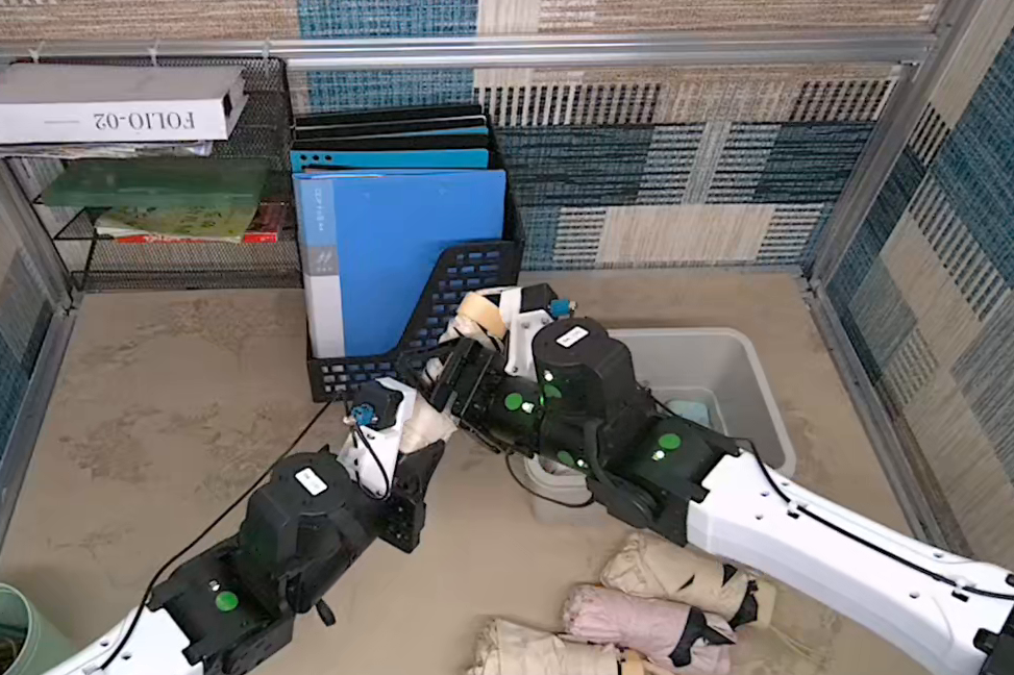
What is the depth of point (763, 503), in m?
0.52
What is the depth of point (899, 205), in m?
1.08
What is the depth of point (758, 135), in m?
1.09
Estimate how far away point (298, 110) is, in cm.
103.2
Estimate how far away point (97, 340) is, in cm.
116.9
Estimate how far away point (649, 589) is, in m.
0.87
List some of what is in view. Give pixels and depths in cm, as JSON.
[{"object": "beige umbrella front", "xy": [516, 674], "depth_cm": 79.6}, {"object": "blue clip file folder", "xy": [372, 243], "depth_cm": 94.2}, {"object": "white folio box", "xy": [26, 98], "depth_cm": 82.3}, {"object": "pink umbrella black strap", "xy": [692, 643], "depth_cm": 82.6}, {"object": "red book", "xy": [266, 226], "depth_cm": 103.8}, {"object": "teal file folder", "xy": [311, 158], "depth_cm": 94.1}]
